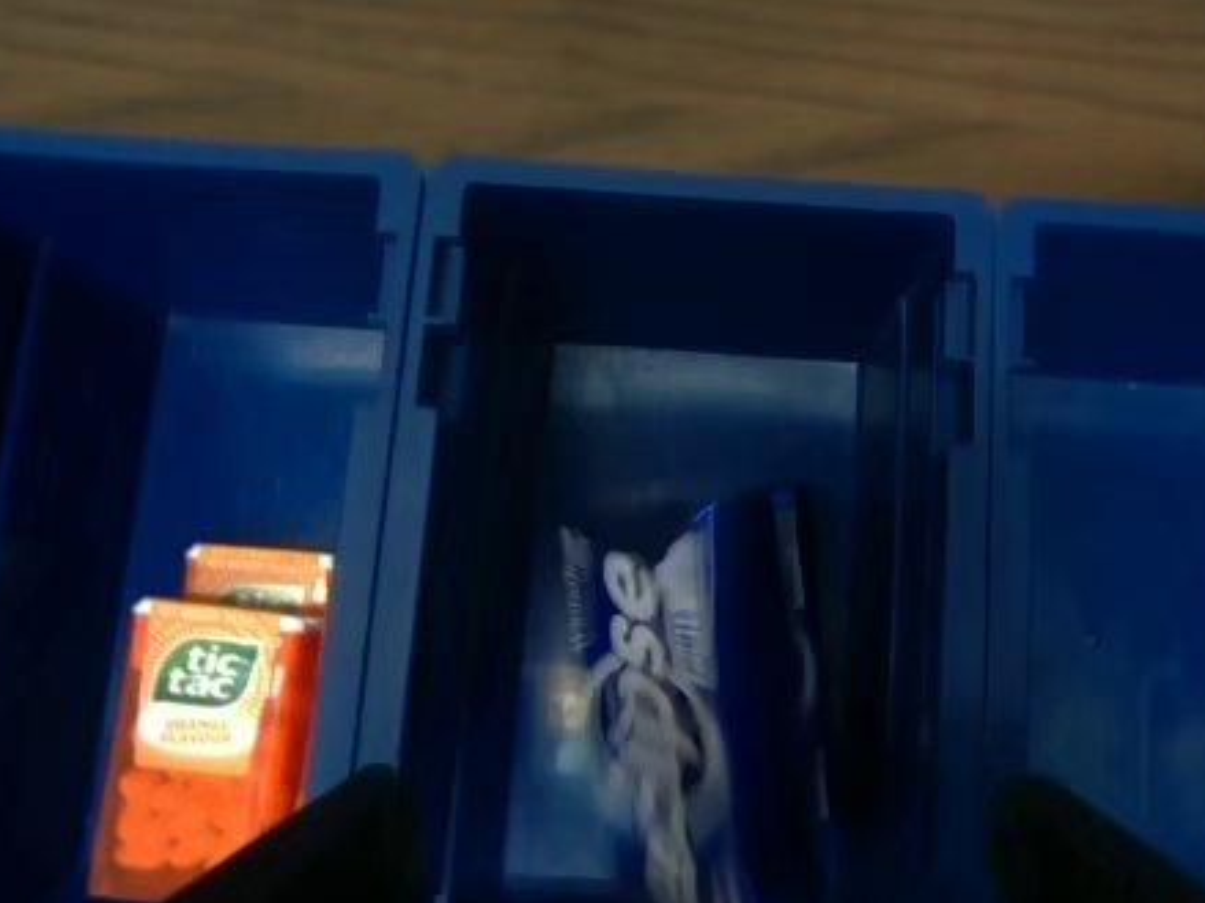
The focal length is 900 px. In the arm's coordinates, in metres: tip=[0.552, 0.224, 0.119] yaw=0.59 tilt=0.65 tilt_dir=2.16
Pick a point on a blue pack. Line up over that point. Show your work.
Blue pack: at (676, 693)
Spot straight below the gripper: (715, 711)
Offset right in the picture ≈ -0.008 m
Offset up in the picture ≈ 0.003 m
Picture right, in the arm's axes = (cos(yaw), sin(yaw)) = (cos(0.59), sin(0.59)) = (0.831, 0.556)
Picture up, in the arm's axes = (-sin(yaw), cos(yaw)) = (-0.556, 0.831)
Move = offset right × picture right + offset up × picture up = -0.008 × (0.831, 0.556) + 0.003 × (-0.556, 0.831) = (-0.008, -0.002) m
New position = tip + move = (0.552, 0.224) + (-0.008, -0.002) = (0.544, 0.222) m
Length of the move = √((-0.008)² + (-0.002)²) = 0.008 m
Lined up before the move (within 0.02 m)? 0.008 < 0.02, so yes
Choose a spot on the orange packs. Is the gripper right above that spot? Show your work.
Orange packs: at (212, 734)
Spot straight below the gripper: (715, 711)
Offset right in the picture ≈ -0.108 m
Offset up in the picture ≈ -0.009 m
Picture right, in the arm's axes = (cos(yaw), sin(yaw)) = (cos(0.59), sin(0.59)) = (0.831, 0.556)
Picture up, in the arm's axes = (-sin(yaw), cos(yaw)) = (-0.556, 0.831)
Move = offset right × picture right + offset up × picture up = -0.108 × (0.831, 0.556) + (-0.009) × (-0.556, 0.831) = (-0.085, -0.068) m
New position = tip + move = (0.552, 0.224) + (-0.085, -0.068) = (0.467, 0.156) m
Length of the move = √((-0.085)² + (-0.068)²) = 0.109 m
Lined up (within 0.02 m)? 0.109 ≥ 0.02, so no
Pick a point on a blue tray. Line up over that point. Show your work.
Blue tray: at (706, 196)
Spot straight below the gripper: (715, 711)
Offset right in the picture ≈ -0.004 m
Offset up in the picture ≈ 0.094 m
Picture right, in the arm's axes = (cos(yaw), sin(yaw)) = (cos(0.59), sin(0.59)) = (0.831, 0.556)
Picture up, in the arm's axes = (-sin(yaw), cos(yaw)) = (-0.556, 0.831)
Move = offset right × picture right + offset up × picture up = -0.004 × (0.831, 0.556) + 0.094 × (-0.556, 0.831) = (-0.056, 0.076) m
New position = tip + move = (0.552, 0.224) + (-0.056, 0.076) = (0.496, 0.300) m
Length of the move = √((-0.056)² + 0.076²) = 0.094 m
Lined up before the move (within 0.02 m)? 0.094 ≥ 0.02, so no
